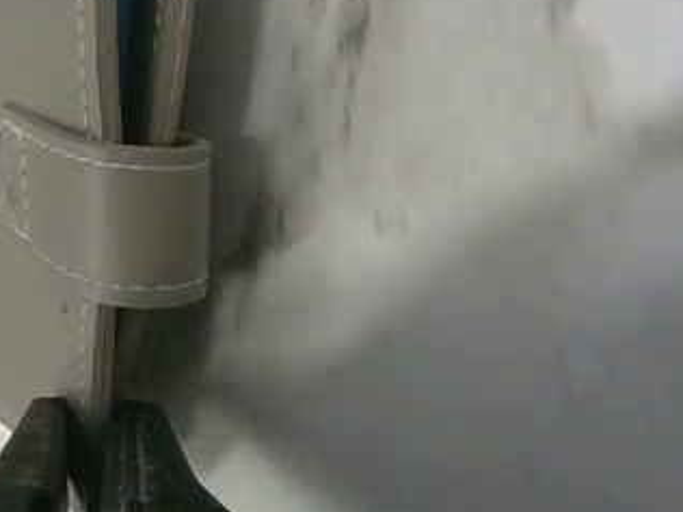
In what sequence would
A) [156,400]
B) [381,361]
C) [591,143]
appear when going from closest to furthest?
[591,143]
[381,361]
[156,400]

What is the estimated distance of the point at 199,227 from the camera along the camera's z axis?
0.122 metres

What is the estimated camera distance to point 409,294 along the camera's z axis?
12.4 centimetres

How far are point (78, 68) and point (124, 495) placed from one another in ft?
0.180

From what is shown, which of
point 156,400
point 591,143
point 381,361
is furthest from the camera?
point 156,400

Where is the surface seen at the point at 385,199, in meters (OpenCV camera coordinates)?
(0.005, -0.007, 0.123)

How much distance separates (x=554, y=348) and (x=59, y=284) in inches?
2.57

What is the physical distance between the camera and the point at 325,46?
12.4cm

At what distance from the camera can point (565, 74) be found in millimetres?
106

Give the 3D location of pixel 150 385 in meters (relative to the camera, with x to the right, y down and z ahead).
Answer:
(-0.033, 0.023, 0.160)

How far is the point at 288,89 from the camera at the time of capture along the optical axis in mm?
129

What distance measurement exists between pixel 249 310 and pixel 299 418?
18mm

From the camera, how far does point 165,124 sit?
0.123 metres

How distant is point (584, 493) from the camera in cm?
11.4

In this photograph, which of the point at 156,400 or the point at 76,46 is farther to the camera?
the point at 156,400

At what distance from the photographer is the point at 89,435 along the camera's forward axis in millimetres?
129

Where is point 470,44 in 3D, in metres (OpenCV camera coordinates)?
(0.014, -0.024, 0.112)

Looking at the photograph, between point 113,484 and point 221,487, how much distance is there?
0.041 m

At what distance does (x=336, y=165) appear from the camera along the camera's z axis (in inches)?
4.98

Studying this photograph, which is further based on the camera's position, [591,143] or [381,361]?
[381,361]

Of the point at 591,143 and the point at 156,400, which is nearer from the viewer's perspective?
the point at 591,143

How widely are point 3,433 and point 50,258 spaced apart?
0.283 feet

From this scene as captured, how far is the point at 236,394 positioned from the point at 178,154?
0.151 ft
